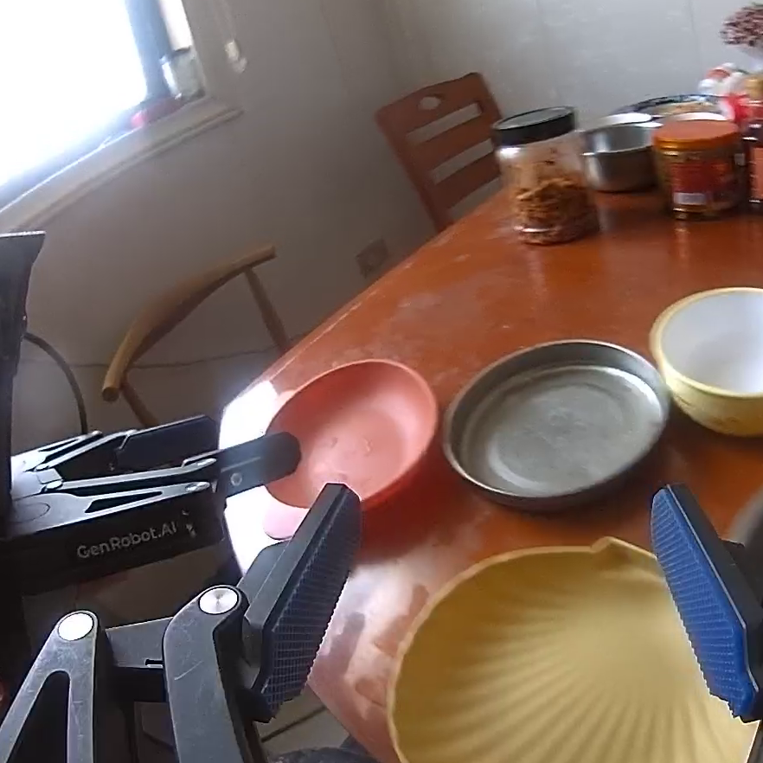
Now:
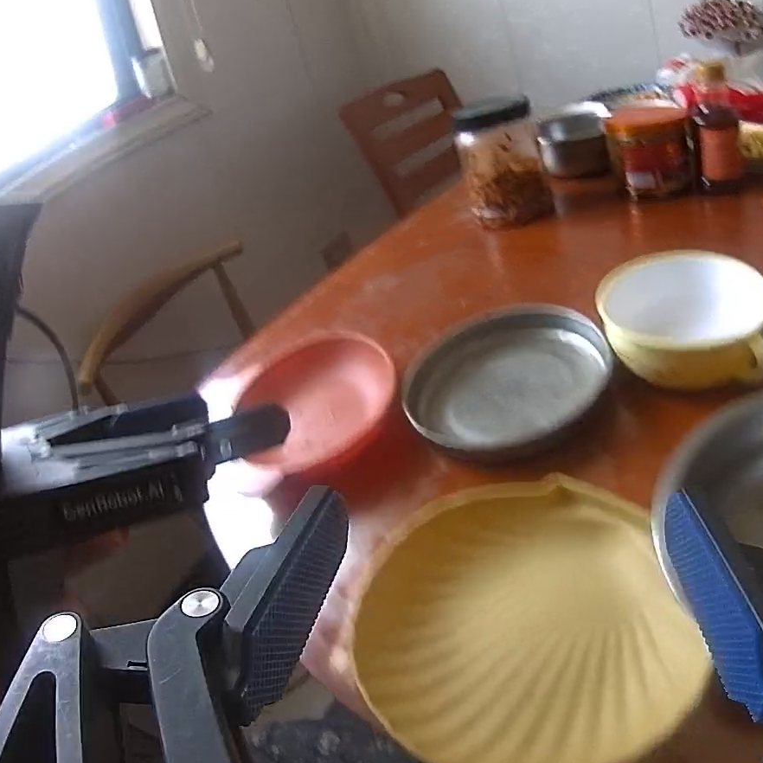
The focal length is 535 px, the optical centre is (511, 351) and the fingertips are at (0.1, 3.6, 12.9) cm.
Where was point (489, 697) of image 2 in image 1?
out of view
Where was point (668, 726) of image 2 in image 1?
out of view
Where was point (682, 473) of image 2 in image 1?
[743, 536]
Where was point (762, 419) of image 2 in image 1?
out of view
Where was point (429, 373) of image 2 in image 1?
[471, 408]
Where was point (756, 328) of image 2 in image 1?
out of view
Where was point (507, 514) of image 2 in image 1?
[556, 572]
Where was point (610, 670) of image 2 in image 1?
[659, 745]
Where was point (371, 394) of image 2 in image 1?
[409, 429]
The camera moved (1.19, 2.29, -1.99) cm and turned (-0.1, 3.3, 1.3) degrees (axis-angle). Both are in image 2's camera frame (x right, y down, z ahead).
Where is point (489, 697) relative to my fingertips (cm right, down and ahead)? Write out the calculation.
In image 1: out of view, so can't triangulate
Depth by eye: about 18.1 cm
Right of the camera: about -0.9 cm
Down from the camera: about 13.8 cm
Offset = (right, down, depth) - fingertips = (-0.9, 13.8, 18.1) - (0.1, 3.6, 12.9) = (-1.0, 10.2, 5.2) cm
If I closed now, would that point be between the fingertips? no
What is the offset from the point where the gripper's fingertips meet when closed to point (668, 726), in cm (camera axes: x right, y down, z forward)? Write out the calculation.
In image 1: out of view, so can't triangulate
Depth by eye: about 15.8 cm
Right of the camera: about 5.9 cm
Down from the camera: about 14.0 cm
Offset = (right, down, depth) - fingertips = (5.9, 14.0, 15.8) - (0.1, 3.6, 12.9) = (5.8, 10.4, 2.9) cm
If I closed now, would that point be between the fingertips? no
